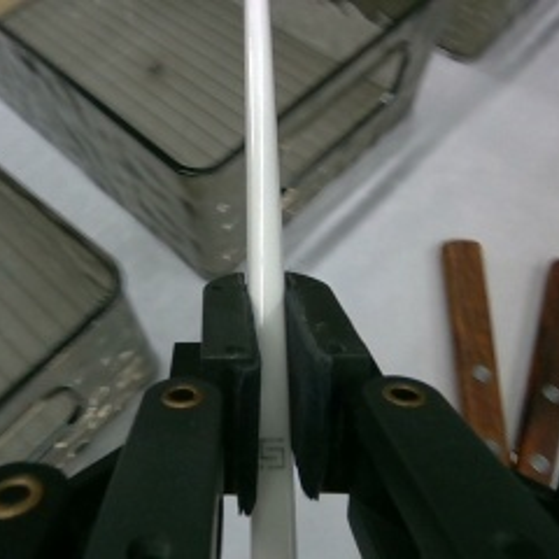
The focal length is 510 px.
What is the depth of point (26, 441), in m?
0.15
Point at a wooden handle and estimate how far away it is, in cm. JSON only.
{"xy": [476, 366], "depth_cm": 19.0}
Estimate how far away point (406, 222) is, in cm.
23.5
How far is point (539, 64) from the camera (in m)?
0.28
